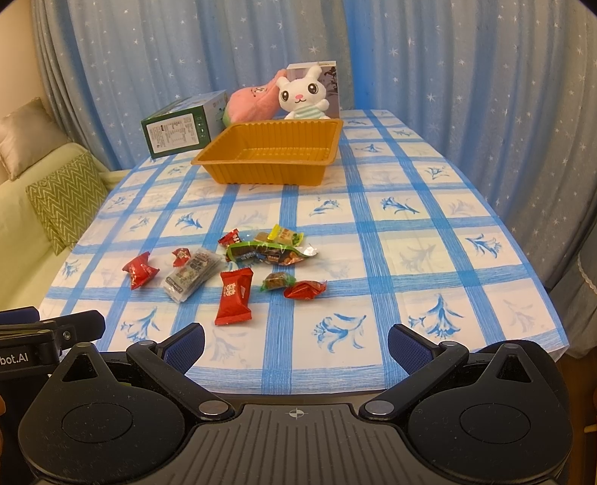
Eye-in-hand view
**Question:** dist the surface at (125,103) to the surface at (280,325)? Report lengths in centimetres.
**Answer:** Around 140.6 centimetres

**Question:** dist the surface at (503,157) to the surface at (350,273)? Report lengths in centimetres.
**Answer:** Around 95.9 centimetres

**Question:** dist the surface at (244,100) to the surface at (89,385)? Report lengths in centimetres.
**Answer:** Around 81.9 centimetres

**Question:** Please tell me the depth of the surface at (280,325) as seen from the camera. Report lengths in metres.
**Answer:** Around 0.298 metres

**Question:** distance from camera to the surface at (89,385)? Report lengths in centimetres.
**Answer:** Around 5.1 centimetres

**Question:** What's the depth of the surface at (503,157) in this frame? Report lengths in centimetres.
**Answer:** Around 84.8 centimetres

